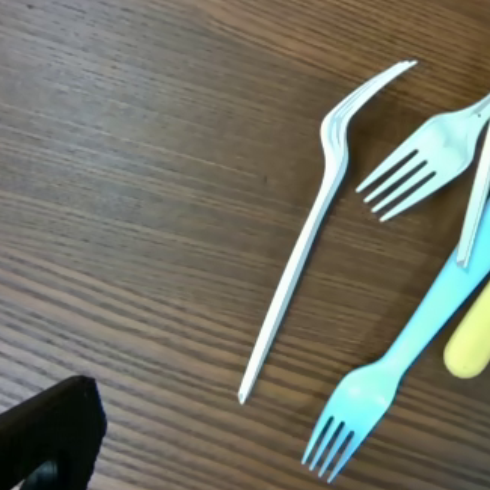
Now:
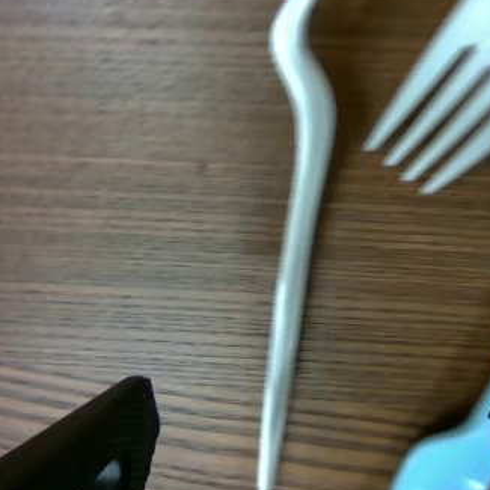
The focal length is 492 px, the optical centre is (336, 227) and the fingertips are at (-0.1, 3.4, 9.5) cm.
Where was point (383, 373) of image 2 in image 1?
[337, 324]
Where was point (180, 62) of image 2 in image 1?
[269, 123]
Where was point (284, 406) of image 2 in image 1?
[271, 338]
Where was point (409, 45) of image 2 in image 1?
[388, 145]
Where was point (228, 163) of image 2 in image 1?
[280, 181]
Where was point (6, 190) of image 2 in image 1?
[142, 165]
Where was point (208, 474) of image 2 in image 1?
[206, 381]
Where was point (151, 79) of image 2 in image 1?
[251, 127]
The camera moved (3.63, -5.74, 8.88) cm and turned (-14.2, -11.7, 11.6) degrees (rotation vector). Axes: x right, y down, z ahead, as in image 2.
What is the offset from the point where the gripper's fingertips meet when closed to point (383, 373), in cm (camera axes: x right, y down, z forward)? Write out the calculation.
Same point in image 1: (337, 324)
Lens distortion: small
Without the rotation = (337, 324) rotated by (14.2, 11.7, -11.6) degrees = (445, 190)
Parallax in y = 190 - 373 = -183 px
Pixels from centre = 190 - 227 = -37 px
Depth = (focal length * move down - pixels from centre * move ahead) / parallax = (492 * (-5.74) - (-37) * 8.88) / (-183) = (-2824.08 - (-328.56)) / (-183) = -2495.52 / (-183) = 13.6 cm
Right of the camera = (x - centre x) * depth / focal length = (383 - 336) * 13.6 / 492 = 1.3 cm
Down from the camera = (y - centre y) * depth / focal length = (373 - 227) * 13.6 / 492 = 4.0 cm
From the fingertips = (right, down, depth) - fingertips = (1.3, 4.0, 13.6) - (-0.1, 3.4, 9.5) = (1.4, 0.6, 4.1) cm
Between the fingers? no
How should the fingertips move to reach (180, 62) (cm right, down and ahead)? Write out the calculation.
Same point in image 1: (269, 123)
Lens distortion: small
Without the rotation = (269, 123) rotated by (14.2, 11.7, -11.6) degrees = (334, -5)
Parallax in x = 334 - 180 = 154 px
Pixels from centre = 334 - 336 = -2 px
Depth = (focal length * move right - pixels from centre * move ahead) / parallax = (492 * 3.63 - (-2) * 8.88) / 154 = (1785.96 - (-17.76)) / 154 = 1803.72 / 154 = 11.7 cm
Right of the camera = (x - centre x) * depth / focal length = (180 - 336) * 11.7 / 492 = -3.7 cm
Down from the camera = (y - centre y) * depth / focal length = (62 - 227) * 11.7 / 492 = -3.9 cm
From the fingertips = (right, down, depth) - fingertips = (-3.7, -3.9, 11.7) - (-0.1, 3.4, 9.5) = (-3.6, -7.3, 2.2) cm
Between the fingers? no
